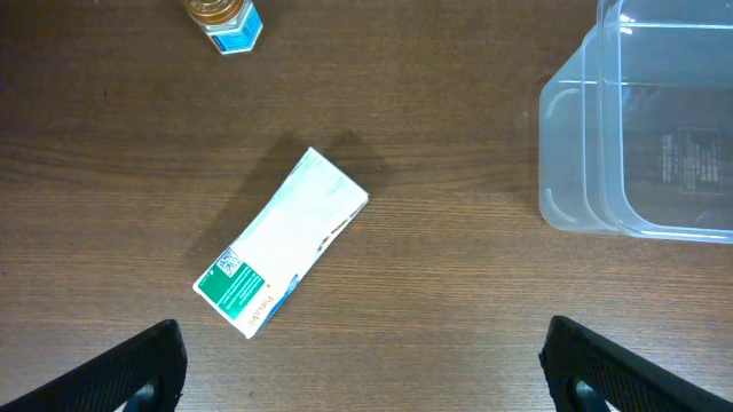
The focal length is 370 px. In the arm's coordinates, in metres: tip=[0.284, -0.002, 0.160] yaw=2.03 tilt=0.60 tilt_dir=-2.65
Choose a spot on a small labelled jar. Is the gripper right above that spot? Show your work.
Small labelled jar: at (227, 17)
Going straight down, the gripper lands at: (370, 289)
Error right in the image: about -0.097 m
Error up in the image: about 0.182 m
Image right, in the arm's axes = (cos(yaw), sin(yaw)) = (cos(2.03), sin(2.03)) = (-0.443, 0.896)
Image up, in the arm's axes = (-sin(yaw), cos(yaw)) = (-0.896, -0.443)
Move = error right * image right + error up * image up = -0.097 * (-0.443, 0.896) + 0.182 * (-0.896, -0.443) = (-0.120, -0.168) m
New position = tip + move = (0.284, -0.002) + (-0.120, -0.168) = (0.164, -0.170) m
Length of the move = sqrt((-0.120)^2 + (-0.168)^2) = 0.206 m
Lined up (within 0.02 m)? 0.206 >= 0.02, so no
